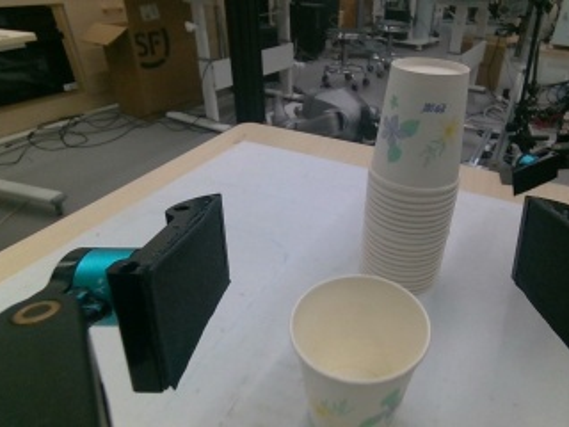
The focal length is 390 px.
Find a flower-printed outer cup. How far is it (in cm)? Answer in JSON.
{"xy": [418, 143], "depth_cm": 26.2}
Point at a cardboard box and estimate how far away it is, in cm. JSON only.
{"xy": [148, 43], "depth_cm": 213.6}
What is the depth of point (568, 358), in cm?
28.2
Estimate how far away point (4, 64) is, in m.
1.98
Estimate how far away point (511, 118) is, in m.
1.66
